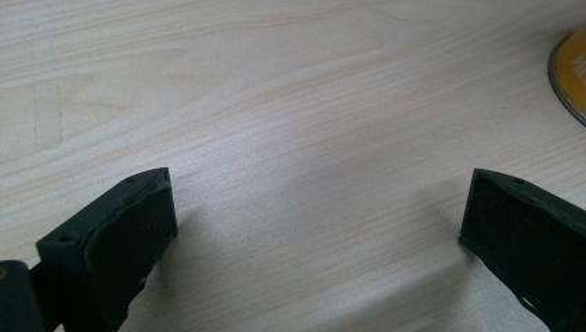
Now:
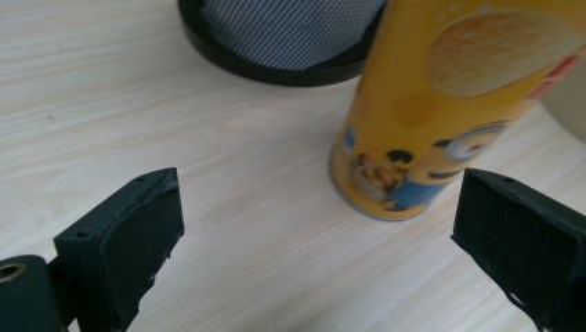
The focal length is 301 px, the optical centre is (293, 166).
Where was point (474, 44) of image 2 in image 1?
out of view
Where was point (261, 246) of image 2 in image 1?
[461, 174]
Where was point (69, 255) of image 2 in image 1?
on the gripper
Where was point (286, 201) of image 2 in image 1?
[491, 116]
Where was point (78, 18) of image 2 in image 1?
out of view
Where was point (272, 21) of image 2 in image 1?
out of view
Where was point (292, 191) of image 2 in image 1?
[497, 104]
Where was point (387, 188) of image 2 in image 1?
out of view
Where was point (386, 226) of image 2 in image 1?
out of view
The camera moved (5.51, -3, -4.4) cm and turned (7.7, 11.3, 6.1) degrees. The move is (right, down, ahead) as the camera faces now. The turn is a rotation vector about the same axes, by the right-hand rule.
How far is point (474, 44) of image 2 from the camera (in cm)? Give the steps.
Match in image 1: out of view, so can't triangulate
Estimated depth ≈ 9.2 cm
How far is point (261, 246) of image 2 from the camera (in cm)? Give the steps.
Match in image 1: (461, 174)
Lens distortion: small
Without the rotation = (461, 174) rotated by (-7.7, -11.3, -6.1) degrees = (393, 199)
Parallax in x = 393 - 261 = 132 px
Pixels from centre = 393 - 293 = 100 px
Depth = (focal length × move right - pixels from centre × move ahead) / parallax = (301 × 5.51 - 100 × (-4.4)) / 132 = (1658.51 - (-440)) / 132 = 2098.51 / 132 = 15.9 cm
